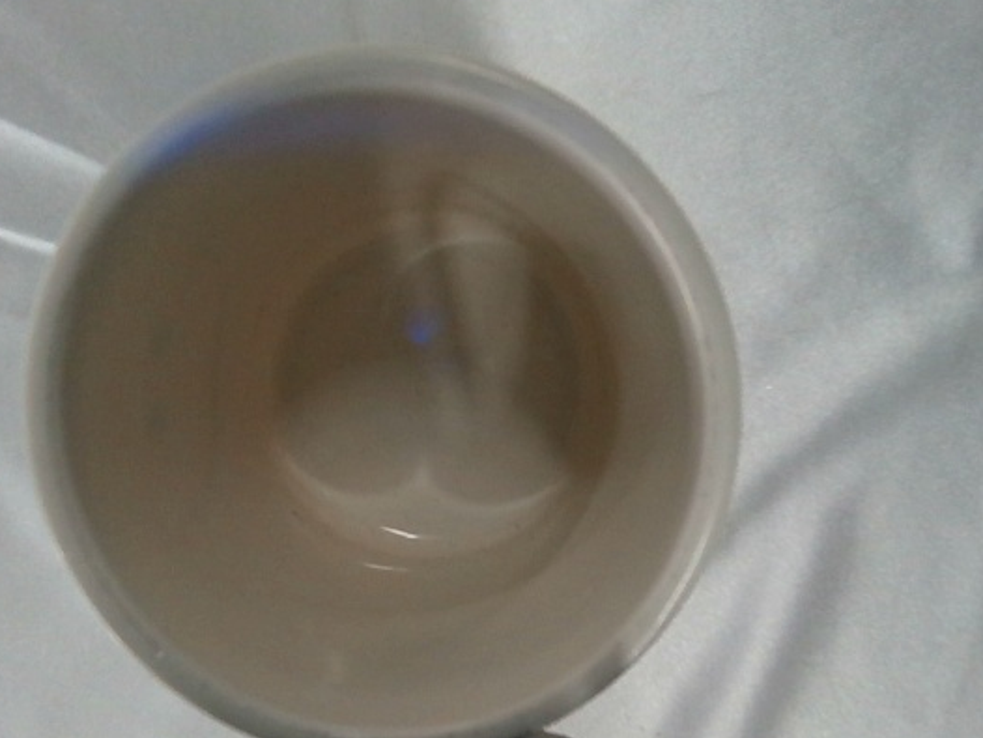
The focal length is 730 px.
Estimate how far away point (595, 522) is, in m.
0.186
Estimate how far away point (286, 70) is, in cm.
17.7
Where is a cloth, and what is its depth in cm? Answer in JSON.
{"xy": [866, 146], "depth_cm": 18.6}
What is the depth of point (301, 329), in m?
0.173
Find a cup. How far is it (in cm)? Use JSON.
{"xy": [384, 395], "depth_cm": 18.0}
